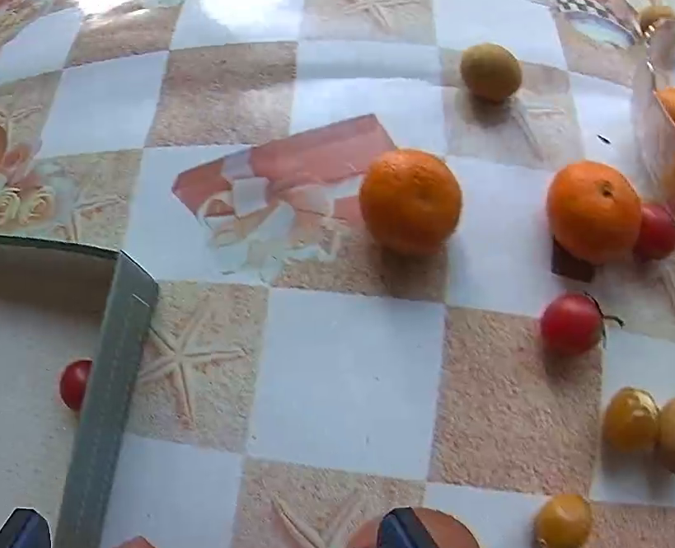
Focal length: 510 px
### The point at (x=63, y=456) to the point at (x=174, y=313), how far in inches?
2.9

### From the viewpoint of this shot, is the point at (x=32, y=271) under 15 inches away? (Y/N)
Y

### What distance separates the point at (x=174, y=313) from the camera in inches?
7.4

